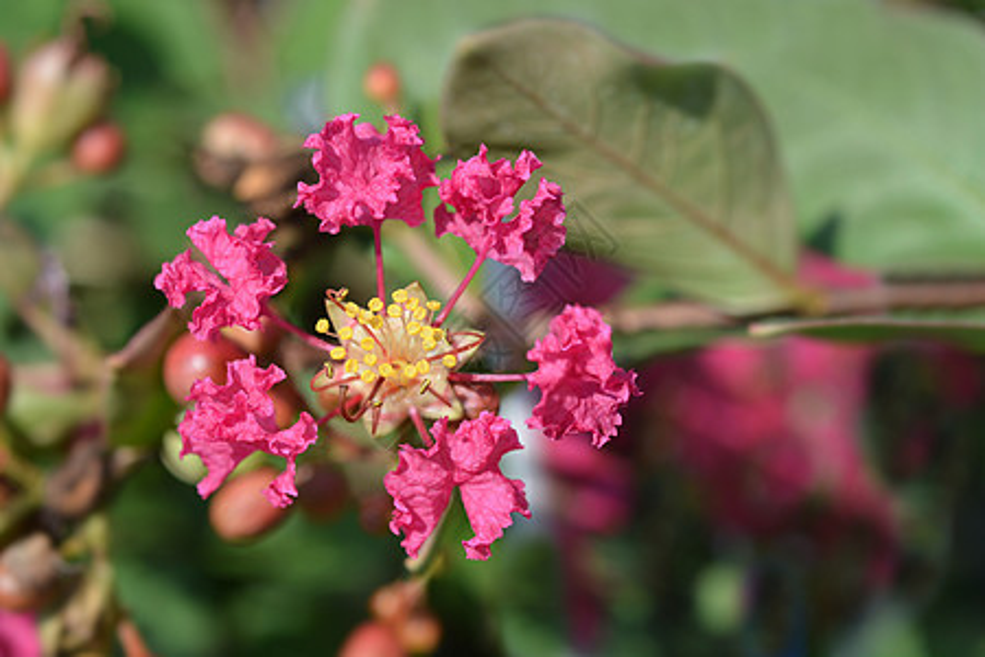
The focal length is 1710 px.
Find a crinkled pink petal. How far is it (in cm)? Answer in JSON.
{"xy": [241, 428], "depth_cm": 12.6}
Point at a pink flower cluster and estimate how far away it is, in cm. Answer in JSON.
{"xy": [401, 333], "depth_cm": 13.5}
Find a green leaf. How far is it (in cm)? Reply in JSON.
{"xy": [635, 156], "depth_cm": 14.9}
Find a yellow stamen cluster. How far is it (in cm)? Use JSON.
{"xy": [390, 338], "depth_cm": 13.4}
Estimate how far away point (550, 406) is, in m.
0.126
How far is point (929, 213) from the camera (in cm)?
17.2
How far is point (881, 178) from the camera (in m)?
0.173
